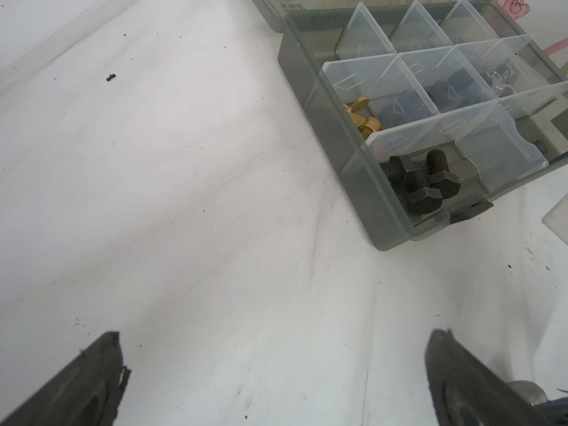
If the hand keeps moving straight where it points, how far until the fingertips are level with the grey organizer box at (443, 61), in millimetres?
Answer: 245 millimetres.
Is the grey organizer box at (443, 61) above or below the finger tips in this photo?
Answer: The grey organizer box at (443, 61) appears above the finger tips in the photo.
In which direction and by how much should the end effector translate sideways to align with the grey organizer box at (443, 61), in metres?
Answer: Just about 0.160 metres right.
